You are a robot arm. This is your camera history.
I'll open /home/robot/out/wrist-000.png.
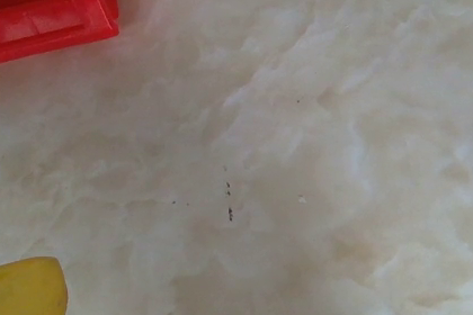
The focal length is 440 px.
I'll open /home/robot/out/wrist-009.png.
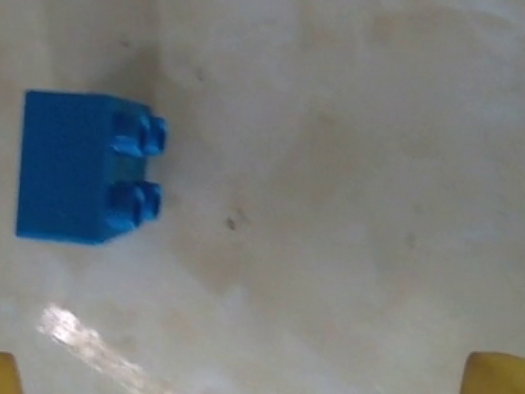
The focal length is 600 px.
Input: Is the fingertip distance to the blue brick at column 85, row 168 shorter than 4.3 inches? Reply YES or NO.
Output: YES
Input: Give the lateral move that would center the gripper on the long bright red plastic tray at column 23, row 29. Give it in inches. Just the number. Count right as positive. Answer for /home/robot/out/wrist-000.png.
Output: -5.7
